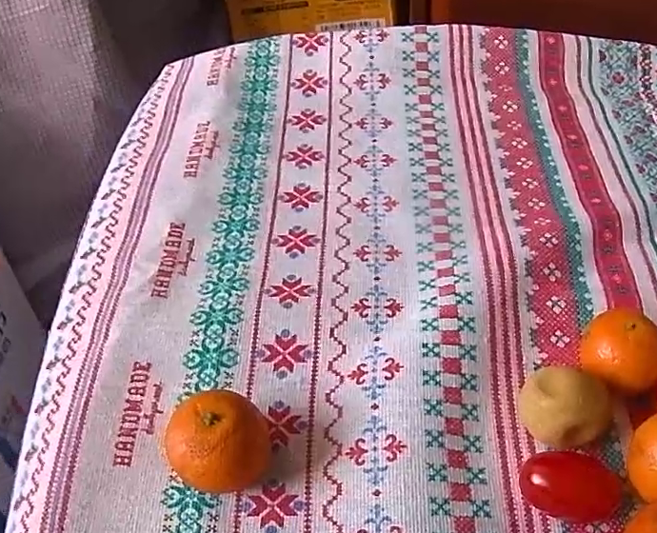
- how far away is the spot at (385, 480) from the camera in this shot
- It's roughly 20.3cm from the lens.
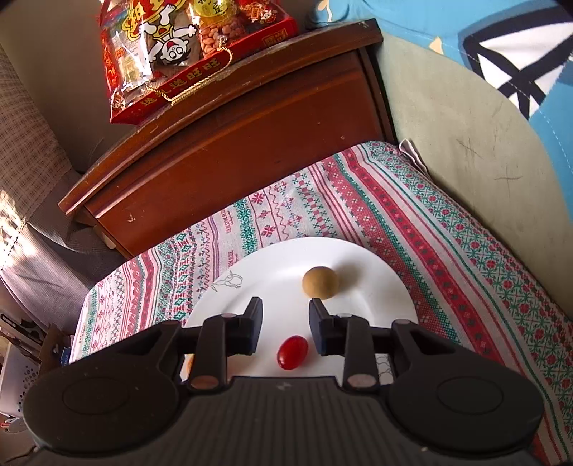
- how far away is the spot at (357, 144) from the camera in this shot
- It's roughly 31.7cm from the lens.
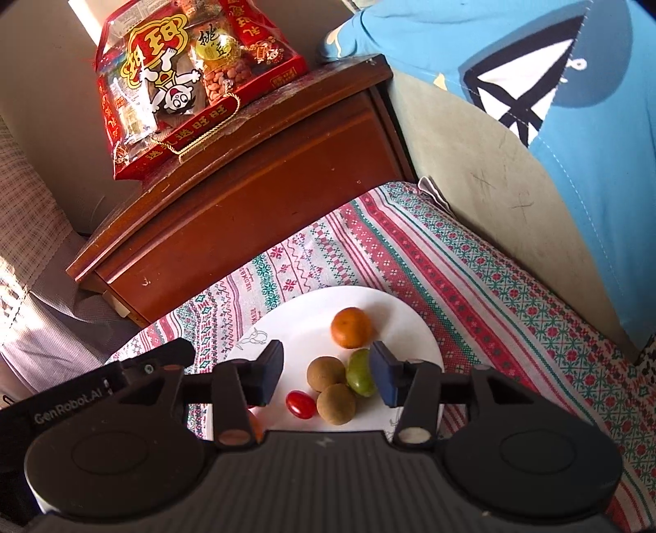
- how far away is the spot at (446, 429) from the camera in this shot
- It's roughly 16.4cm from the lens.
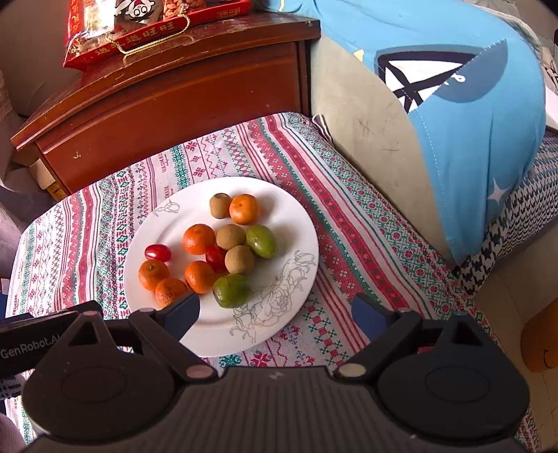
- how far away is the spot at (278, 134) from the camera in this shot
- It's roughly 36.6cm from the lens.
